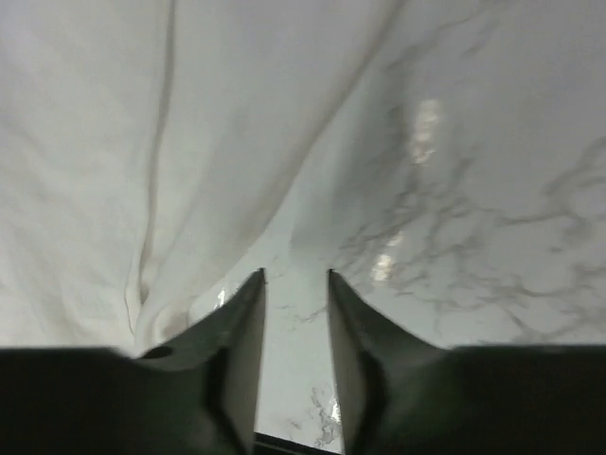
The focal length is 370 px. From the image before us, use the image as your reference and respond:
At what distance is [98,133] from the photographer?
16.1 centimetres

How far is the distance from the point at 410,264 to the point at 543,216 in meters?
0.056

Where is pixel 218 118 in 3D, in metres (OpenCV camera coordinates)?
(-0.034, -0.045, 0.149)

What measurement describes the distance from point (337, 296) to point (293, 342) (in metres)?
0.092

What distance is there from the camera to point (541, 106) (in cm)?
12.9

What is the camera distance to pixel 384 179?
5.88 inches

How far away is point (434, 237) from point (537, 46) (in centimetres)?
7.6

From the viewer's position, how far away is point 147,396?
0.040 m

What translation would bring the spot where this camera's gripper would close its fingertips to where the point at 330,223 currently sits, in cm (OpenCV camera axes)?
(1.5, -2.3, 1.3)

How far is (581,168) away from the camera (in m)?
0.135

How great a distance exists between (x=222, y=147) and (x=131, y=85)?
0.044m

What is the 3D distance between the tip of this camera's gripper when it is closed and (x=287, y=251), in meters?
0.026

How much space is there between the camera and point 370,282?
172 mm

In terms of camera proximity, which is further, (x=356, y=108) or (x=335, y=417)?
(x=335, y=417)

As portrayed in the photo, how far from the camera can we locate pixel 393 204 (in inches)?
6.05

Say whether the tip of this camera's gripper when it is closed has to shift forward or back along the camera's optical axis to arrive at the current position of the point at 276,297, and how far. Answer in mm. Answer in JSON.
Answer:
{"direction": "forward", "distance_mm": 36}

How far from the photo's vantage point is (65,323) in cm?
22.0

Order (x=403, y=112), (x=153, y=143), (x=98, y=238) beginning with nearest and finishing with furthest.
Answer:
(x=403, y=112), (x=153, y=143), (x=98, y=238)

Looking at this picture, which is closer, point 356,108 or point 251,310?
point 251,310

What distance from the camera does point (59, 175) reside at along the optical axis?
0.174m

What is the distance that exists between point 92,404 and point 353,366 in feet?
0.169

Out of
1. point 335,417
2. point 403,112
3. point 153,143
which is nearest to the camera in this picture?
point 403,112

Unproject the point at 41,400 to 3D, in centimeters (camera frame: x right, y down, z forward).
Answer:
(-2.2, 1.5, 3.1)

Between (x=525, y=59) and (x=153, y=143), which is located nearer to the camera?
(x=525, y=59)

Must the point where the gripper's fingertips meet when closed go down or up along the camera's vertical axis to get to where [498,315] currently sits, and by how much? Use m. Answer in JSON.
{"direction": "down", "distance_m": 0.019}

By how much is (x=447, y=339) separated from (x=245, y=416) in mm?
126

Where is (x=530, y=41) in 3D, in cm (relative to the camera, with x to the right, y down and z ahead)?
(7.6, -6.2, 12.1)
